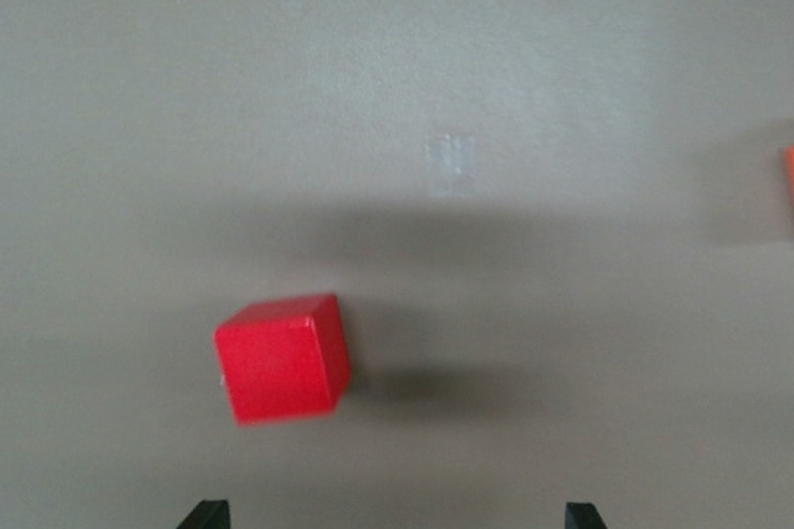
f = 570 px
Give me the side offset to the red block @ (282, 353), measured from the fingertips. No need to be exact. For the red block @ (282, 353): 6 centimeters to the left.
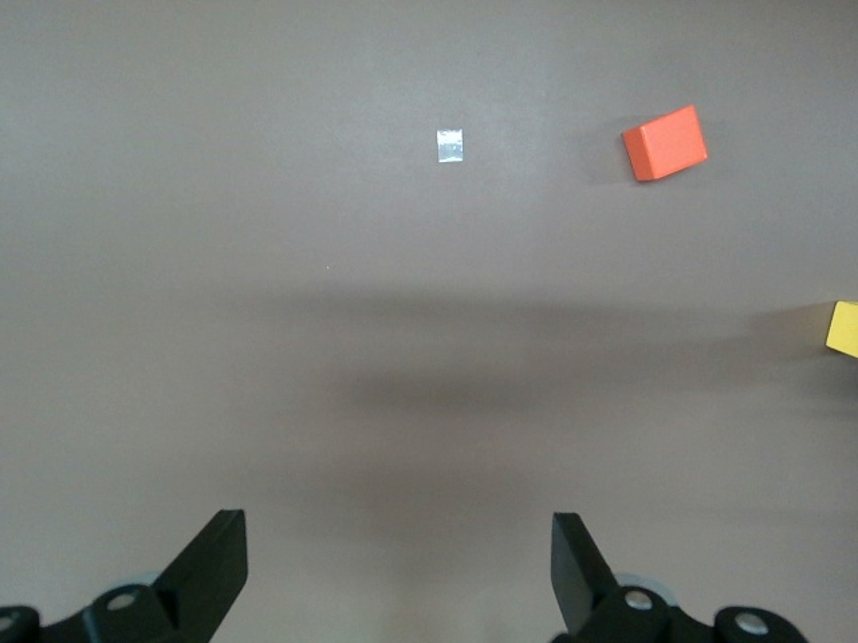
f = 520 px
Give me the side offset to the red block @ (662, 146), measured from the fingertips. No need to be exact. For the red block @ (662, 146): 22 centimeters to the right.
